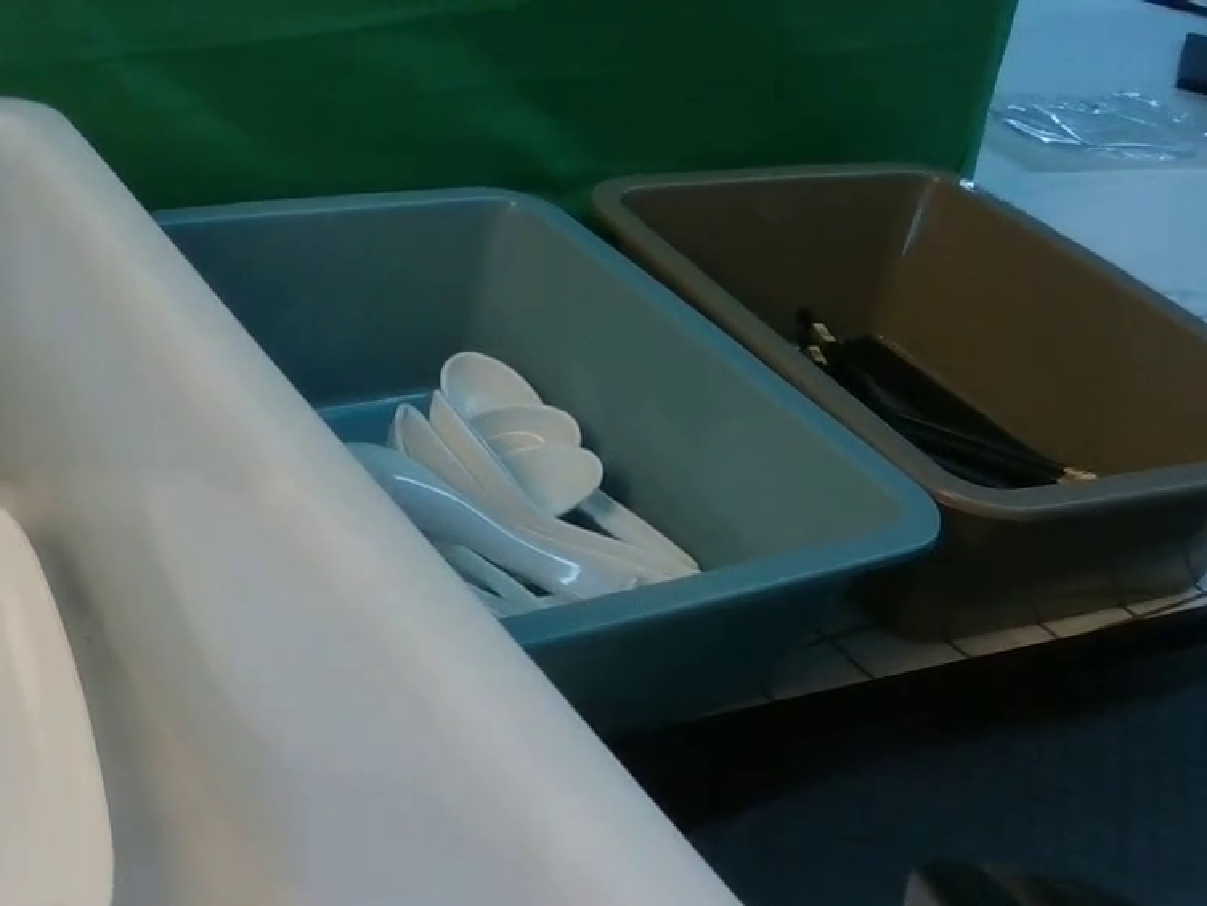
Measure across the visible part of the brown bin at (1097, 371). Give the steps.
Actual span ≈ 31.5 cm
Edges: (598, 190), (1201, 572)
Apparent span = sqrt((1201 - 598)^2 + (572 - 190)^2) = 714 px
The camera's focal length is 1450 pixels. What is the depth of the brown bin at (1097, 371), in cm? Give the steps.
Distance from the camera = focal length * actual span / apparent span = 1450 * 31.5 / 714 = 64.0 cm
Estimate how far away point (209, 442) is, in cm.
39.9
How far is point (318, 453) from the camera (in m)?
0.369
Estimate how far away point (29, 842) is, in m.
0.438
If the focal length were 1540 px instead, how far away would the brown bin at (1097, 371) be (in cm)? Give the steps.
Distance from the camera = focal length * actual span / apparent span = 1540 * 31.5 / 714 = 67.9 cm
